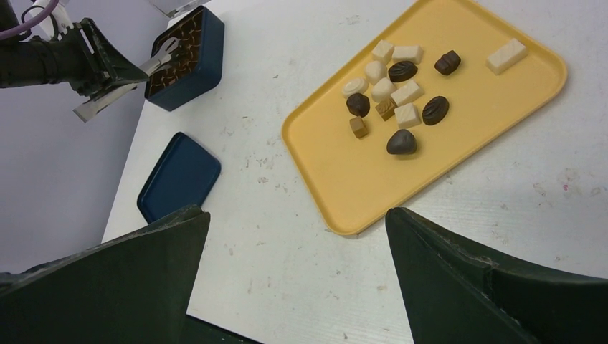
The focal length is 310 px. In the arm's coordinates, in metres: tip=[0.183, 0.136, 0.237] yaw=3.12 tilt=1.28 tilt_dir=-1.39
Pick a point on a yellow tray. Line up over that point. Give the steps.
Yellow tray: at (361, 180)
Spot straight below the gripper: (419, 250)
Error right in the image ≈ -0.061 m
Error up in the image ≈ 0.091 m
Image right, in the arm's axes = (cos(yaw), sin(yaw)) = (cos(3.12), sin(3.12)) = (-1.000, 0.022)
Image up, in the arm's axes = (-sin(yaw), cos(yaw)) = (-0.022, -1.000)
Move = error right · image right + error up · image up = -0.061 · (-1.000, 0.022) + 0.091 · (-0.022, -1.000) = (0.059, -0.092) m
Target = tip + move = (0.183, 0.136) + (0.059, -0.092) = (0.242, 0.044) m
Distance to move = √(0.059² + (-0.092)²) = 0.109 m
Lined up before the move (within 0.02 m)? 0.109 ≥ 0.02, so no
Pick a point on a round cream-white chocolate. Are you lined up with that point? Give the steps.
Round cream-white chocolate: at (355, 86)
Spot straight below the gripper: (419, 250)
Error right in the image ≈ -0.056 m
Error up in the image ≈ 0.225 m
Image right, in the arm's axes = (cos(yaw), sin(yaw)) = (cos(3.12), sin(3.12)) = (-1.000, 0.022)
Image up, in the arm's axes = (-sin(yaw), cos(yaw)) = (-0.022, -1.000)
Move = error right · image right + error up · image up = -0.056 · (-1.000, 0.022) + 0.225 · (-0.022, -1.000) = (0.051, -0.226) m
Target = tip + move = (0.183, 0.136) + (0.051, -0.226) = (0.234, -0.090) m
Distance to move = √(0.051² + (-0.226)²) = 0.232 m
Lined up (within 0.02 m)? 0.232 ≥ 0.02, so no
